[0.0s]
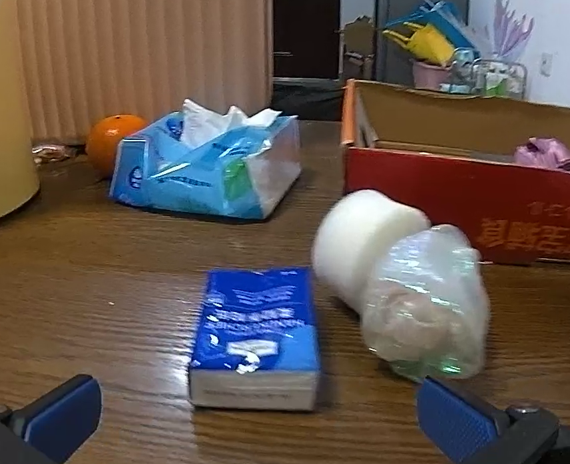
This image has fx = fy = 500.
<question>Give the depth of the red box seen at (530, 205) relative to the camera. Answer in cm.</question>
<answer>I'd estimate 28.3 cm.</answer>
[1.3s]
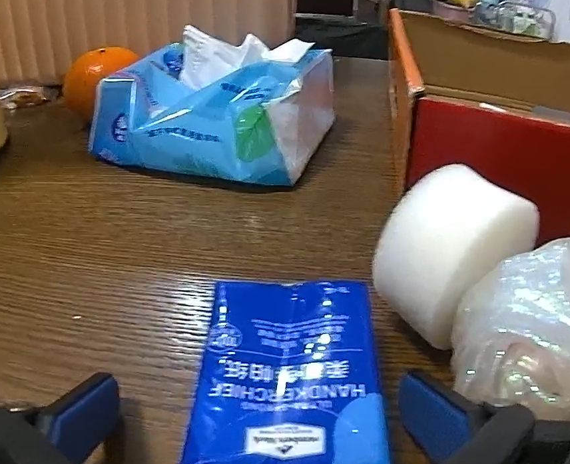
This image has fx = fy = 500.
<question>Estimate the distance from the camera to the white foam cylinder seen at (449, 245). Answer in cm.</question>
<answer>Somewhere near 14.3 cm.</answer>
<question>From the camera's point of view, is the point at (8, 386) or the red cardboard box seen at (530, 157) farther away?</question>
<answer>The red cardboard box seen at (530, 157), it's more distant.</answer>
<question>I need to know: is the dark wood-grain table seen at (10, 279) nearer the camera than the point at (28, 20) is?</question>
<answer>yes</answer>
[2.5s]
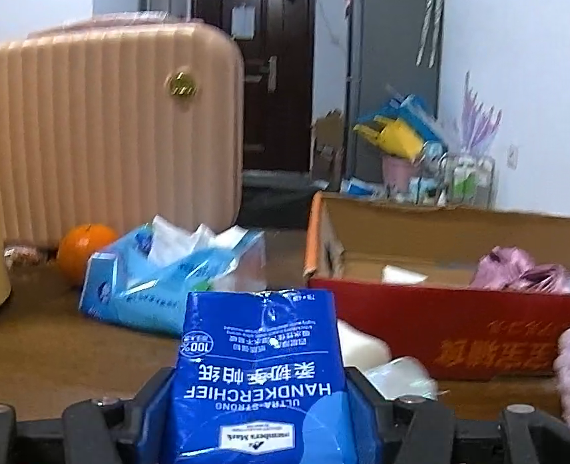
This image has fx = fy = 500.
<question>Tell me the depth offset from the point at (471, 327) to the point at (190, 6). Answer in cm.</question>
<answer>Roughly 407.8 cm farther from the camera.</answer>
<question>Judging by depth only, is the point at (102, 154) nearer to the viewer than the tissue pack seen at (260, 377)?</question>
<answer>no</answer>
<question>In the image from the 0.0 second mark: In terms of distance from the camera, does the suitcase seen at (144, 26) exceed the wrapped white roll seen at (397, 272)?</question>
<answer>yes</answer>
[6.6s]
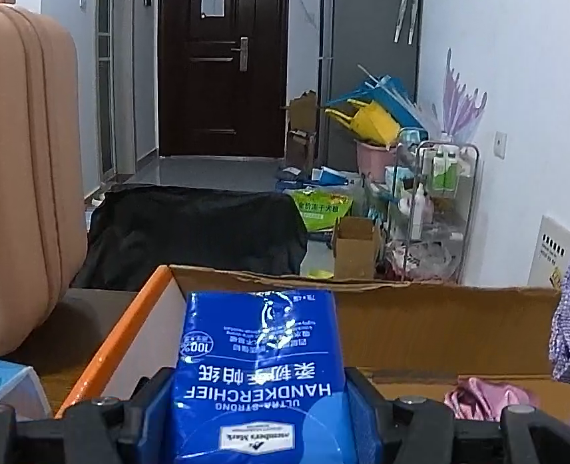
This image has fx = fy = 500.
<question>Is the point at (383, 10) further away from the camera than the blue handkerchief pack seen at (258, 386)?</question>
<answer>yes</answer>
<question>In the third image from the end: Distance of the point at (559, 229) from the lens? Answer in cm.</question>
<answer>I'd estimate 21.1 cm.</answer>
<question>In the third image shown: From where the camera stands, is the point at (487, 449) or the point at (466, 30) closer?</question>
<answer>Should be the point at (487, 449).</answer>
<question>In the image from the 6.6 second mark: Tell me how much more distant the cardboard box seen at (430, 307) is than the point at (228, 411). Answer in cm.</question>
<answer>The gap is 17.0 cm.</answer>
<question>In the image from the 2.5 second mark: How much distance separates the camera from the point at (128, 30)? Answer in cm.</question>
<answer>Estimated at 43.3 cm.</answer>
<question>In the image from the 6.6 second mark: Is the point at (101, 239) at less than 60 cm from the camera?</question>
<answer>no</answer>
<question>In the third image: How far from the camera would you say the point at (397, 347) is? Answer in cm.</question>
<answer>About 30.6 cm.</answer>
